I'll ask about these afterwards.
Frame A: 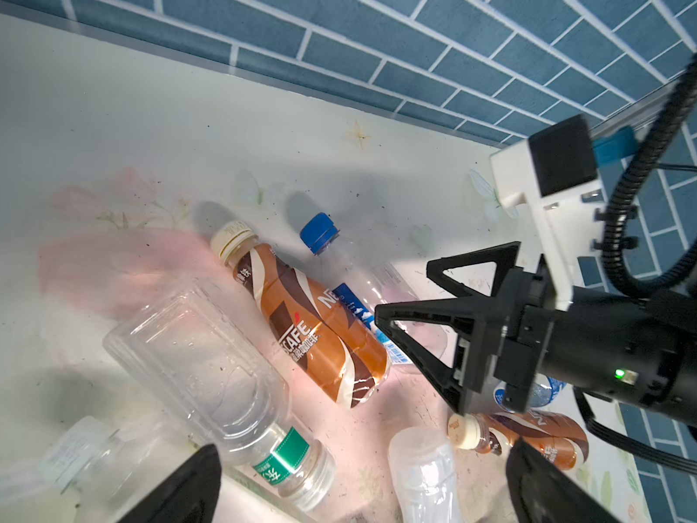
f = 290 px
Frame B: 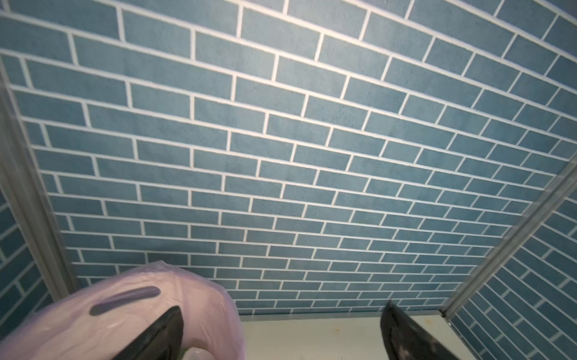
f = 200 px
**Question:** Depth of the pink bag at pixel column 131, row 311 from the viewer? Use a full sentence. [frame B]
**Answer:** In camera coordinates, the pink bag at pixel column 131, row 311 has a depth of 13.0 inches.

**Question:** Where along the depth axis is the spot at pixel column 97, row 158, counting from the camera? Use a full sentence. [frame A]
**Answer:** The photo places the spot at pixel column 97, row 158 at a depth of 9.3 inches.

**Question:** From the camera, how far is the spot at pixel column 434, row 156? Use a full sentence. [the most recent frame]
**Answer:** The distance between the lens and the spot at pixel column 434, row 156 is 17.9 inches.

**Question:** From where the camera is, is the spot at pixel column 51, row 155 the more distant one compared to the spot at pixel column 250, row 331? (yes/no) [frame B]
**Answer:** no

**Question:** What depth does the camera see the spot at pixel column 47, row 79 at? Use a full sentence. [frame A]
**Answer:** The camera depth at the spot at pixel column 47, row 79 is 9.4 inches.

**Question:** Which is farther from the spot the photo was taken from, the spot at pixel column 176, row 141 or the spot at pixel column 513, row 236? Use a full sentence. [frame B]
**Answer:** For the spot at pixel column 176, row 141 versus the spot at pixel column 513, row 236, the deeper object is the spot at pixel column 513, row 236.

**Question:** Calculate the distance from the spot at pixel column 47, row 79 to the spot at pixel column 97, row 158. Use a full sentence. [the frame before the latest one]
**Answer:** From the spot at pixel column 47, row 79 to the spot at pixel column 97, row 158 it is 2.4 inches.

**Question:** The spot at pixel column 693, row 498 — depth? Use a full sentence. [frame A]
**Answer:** The camera is separated from the spot at pixel column 693, row 498 by 17.6 inches.

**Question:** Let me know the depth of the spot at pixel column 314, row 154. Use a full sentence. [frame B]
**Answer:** Looking through the camera, the spot at pixel column 314, row 154 is about 16.1 inches away.

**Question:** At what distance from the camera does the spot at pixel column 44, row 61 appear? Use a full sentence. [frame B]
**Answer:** The spot at pixel column 44, row 61 appears at a camera distance of 11.0 inches.

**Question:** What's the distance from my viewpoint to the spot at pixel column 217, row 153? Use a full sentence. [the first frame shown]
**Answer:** The depth of the spot at pixel column 217, row 153 is 11.0 inches.

